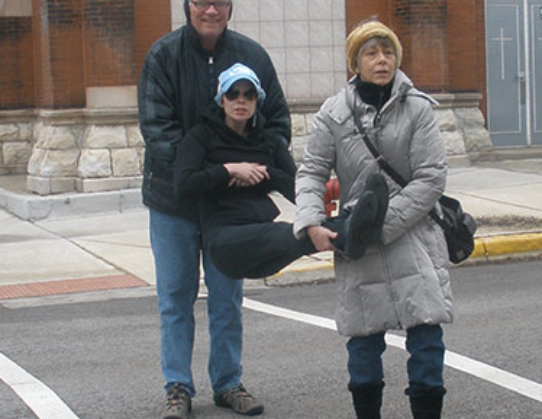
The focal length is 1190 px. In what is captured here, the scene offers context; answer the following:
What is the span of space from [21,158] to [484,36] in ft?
27.2

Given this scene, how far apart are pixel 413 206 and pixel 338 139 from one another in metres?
0.50

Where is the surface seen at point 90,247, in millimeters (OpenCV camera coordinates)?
(-2013, 421, 13276)

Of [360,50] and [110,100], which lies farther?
[110,100]

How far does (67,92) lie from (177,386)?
11787 mm

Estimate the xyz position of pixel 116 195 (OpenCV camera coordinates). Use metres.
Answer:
(-2.08, -0.19, 16.07)

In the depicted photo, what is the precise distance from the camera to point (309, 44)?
60.5 feet

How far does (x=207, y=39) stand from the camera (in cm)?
600

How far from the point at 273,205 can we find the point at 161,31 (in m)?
12.1

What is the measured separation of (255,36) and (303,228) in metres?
13.3

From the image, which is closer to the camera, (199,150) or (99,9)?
(199,150)

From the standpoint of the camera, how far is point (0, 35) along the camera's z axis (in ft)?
67.8

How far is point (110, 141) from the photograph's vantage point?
1672 centimetres

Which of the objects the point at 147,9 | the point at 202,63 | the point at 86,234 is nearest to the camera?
the point at 202,63

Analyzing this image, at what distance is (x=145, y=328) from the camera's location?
8.81m

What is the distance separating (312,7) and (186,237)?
12.8 metres

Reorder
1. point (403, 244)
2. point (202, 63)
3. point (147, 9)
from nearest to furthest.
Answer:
point (403, 244) → point (202, 63) → point (147, 9)

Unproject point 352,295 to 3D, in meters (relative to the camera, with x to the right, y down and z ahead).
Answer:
(0.36, 0.37, 5.15)

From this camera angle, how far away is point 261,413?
20.2ft

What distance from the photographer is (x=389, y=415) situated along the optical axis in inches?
237

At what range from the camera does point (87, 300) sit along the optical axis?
1045 cm

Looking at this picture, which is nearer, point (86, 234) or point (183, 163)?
point (183, 163)

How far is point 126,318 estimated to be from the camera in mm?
9329
